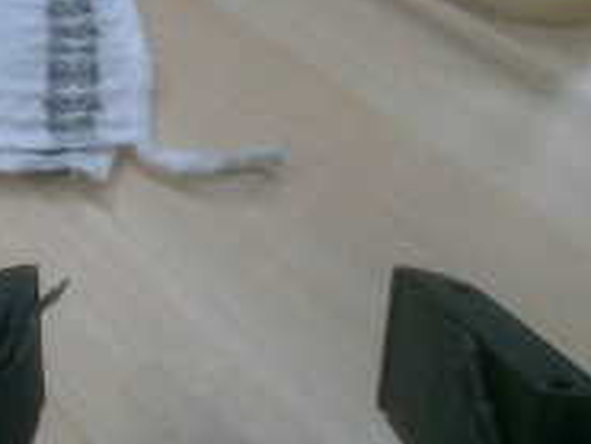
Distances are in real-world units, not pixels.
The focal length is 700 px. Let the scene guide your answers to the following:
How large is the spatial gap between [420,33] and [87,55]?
96mm

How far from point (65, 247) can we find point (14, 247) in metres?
0.01

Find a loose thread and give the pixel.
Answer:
[209, 161]

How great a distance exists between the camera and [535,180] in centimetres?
19.0

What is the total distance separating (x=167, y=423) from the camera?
0.454ft

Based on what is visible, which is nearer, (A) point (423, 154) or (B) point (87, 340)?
(B) point (87, 340)

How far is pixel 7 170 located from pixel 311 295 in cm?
8.1

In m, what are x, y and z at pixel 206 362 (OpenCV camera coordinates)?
(-0.019, 0.030, 0.147)

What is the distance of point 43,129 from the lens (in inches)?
6.87

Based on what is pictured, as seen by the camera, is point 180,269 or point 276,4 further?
point 276,4

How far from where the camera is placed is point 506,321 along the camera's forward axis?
88 millimetres

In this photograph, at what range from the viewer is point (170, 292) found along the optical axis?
0.15 meters

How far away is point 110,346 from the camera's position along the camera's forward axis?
14.6cm

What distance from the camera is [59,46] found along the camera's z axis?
19.0cm

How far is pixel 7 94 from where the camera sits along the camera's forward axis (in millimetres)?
177

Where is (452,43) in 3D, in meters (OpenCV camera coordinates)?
(0.043, -0.050, 0.215)

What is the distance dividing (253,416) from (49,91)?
103 millimetres

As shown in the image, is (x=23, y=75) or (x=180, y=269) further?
(x=23, y=75)
